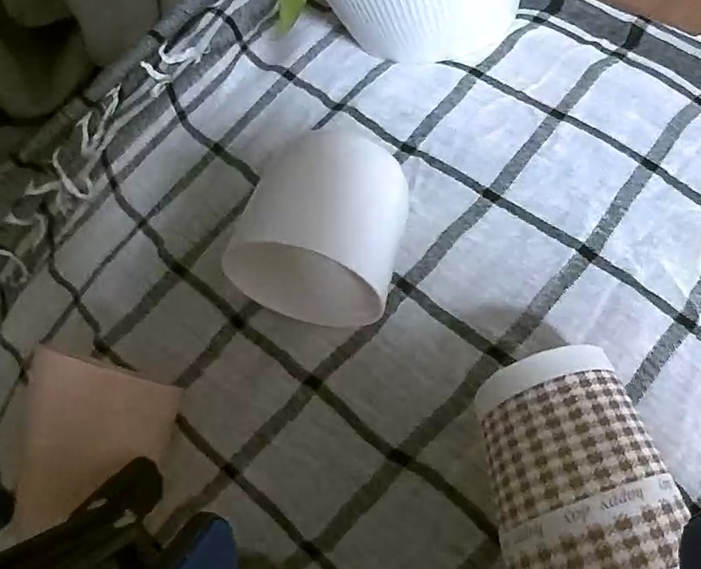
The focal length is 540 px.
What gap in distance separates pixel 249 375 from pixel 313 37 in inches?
8.88

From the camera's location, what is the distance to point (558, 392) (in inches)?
6.04

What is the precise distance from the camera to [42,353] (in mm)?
204

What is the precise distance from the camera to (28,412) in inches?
7.93

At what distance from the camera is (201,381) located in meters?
0.26

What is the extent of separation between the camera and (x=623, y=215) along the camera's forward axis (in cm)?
22.3

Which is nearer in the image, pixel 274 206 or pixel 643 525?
pixel 643 525

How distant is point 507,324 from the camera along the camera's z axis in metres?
0.22

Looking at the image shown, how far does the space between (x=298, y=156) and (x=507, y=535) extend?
158 mm

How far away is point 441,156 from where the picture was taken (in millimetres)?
266

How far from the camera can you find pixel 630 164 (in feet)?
0.76

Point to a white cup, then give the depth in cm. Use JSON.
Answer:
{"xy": [322, 227], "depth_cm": 19.3}

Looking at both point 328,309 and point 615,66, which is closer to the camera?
point 328,309

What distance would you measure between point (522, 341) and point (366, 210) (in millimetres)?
84

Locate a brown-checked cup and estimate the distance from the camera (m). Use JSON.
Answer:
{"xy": [581, 504], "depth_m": 0.131}

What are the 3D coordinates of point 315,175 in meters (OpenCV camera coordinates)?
(-0.014, -0.041, 0.204)

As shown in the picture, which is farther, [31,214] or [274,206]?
[31,214]

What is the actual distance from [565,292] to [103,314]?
0.824ft

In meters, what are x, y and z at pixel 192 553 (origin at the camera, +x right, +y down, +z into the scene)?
(-0.032, 0.049, 0.090)
